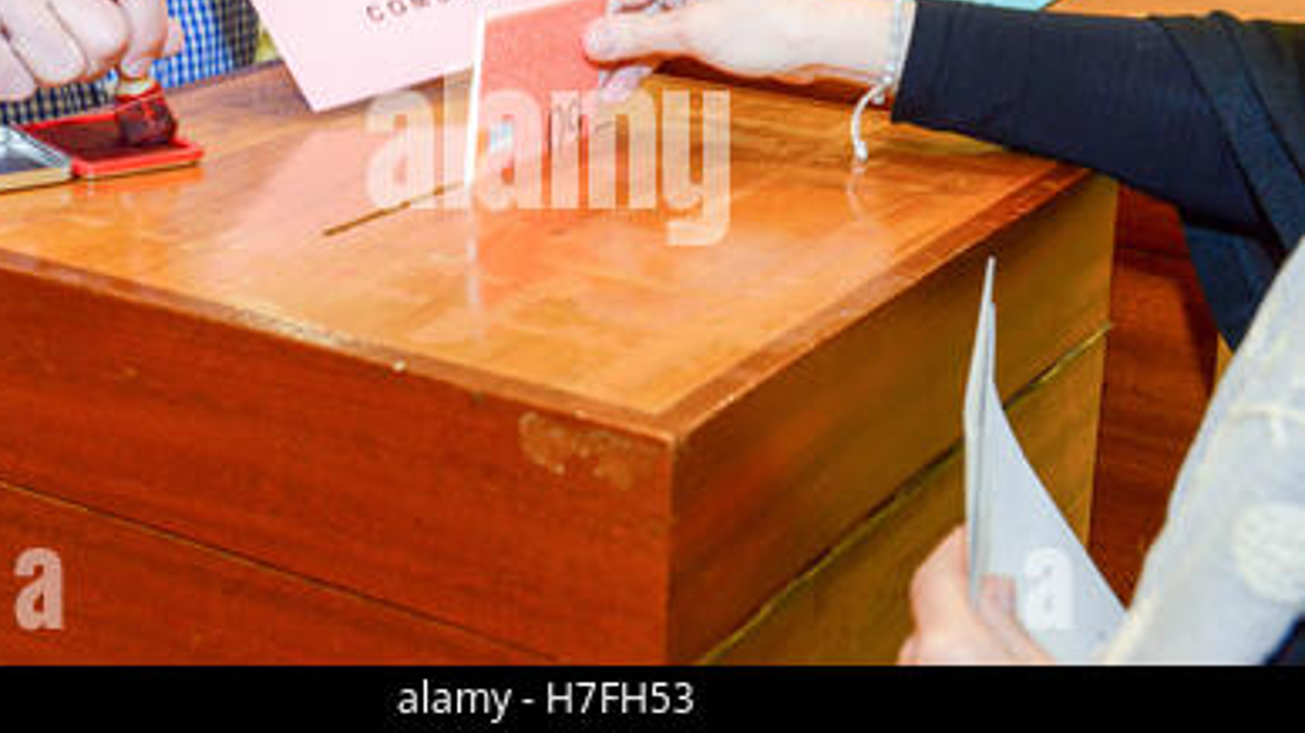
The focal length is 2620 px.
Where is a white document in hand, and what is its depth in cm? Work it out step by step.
Position in the image: (1027, 522)
Edge pixels: (990, 263), (1077, 664)
Apparent size = √((1077 − 990)² + (664 − 263)²) = 410 px
Real size ≈ 18.4 cm
Depth = focal length × real size / apparent size = 2620 × 18.4 / 410 = 117.6 cm
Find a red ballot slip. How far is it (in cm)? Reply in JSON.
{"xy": [533, 85], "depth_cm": 134.0}
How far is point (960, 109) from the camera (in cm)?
140.4
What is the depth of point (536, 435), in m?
1.08
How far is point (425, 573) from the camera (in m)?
1.13
